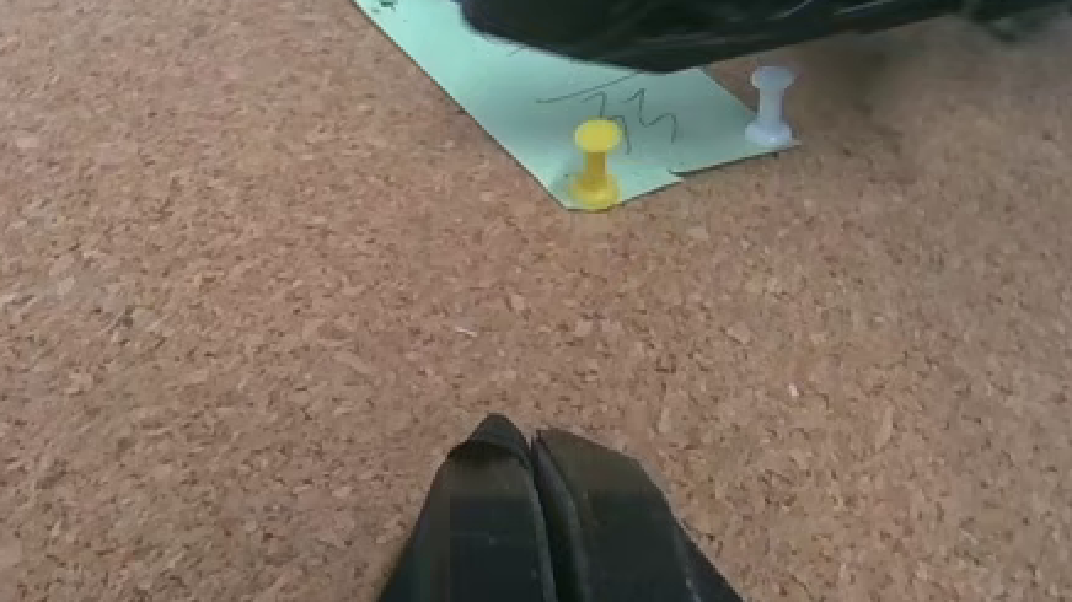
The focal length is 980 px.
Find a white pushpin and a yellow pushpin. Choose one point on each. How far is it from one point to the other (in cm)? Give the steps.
White pushpin: at (775, 99), depth ~ 15.9 cm
Yellow pushpin: at (598, 153), depth ~ 14.3 cm
Difference in the image plane ~ 3.4 cm
Depth difference = 15.9 - 14.3 = 1.6 cm
Straight-line distance = sqrt(difference in the image plane**2 + depth difference**2) = sqrt(3.4**2 + 1.6**2) = 3.8 cm
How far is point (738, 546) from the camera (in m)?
0.108
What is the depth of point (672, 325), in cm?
13.1
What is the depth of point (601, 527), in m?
0.078
